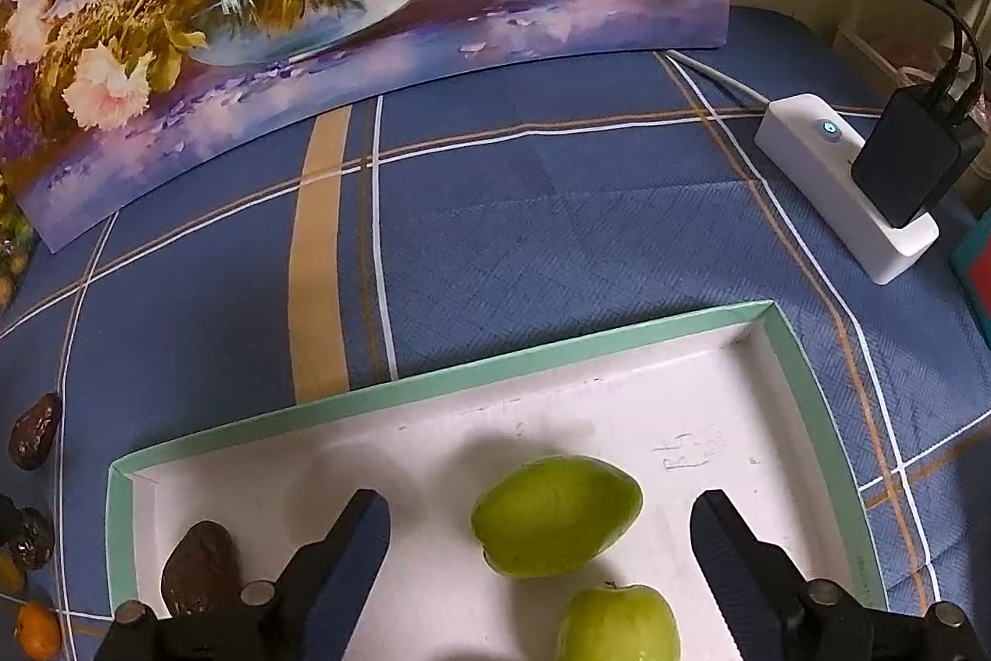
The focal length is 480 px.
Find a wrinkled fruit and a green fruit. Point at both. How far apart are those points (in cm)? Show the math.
Wrinkled fruit: at (202, 579), depth ≈ 13.4 cm
Green fruit: at (558, 512), depth ≈ 13.5 cm
Difference in the image plane ≈ 13.5 cm
Depth difference = 13.5 - 13.4 = 0.1 cm
Distance = √(difference in the image plane² + depth difference²) = √(13.5² + 0.1²) = 13.5 cm
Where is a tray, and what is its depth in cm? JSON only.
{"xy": [705, 399], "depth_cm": 18.1}
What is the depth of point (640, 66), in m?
0.27
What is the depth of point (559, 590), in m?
0.16
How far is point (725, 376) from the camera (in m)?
0.18
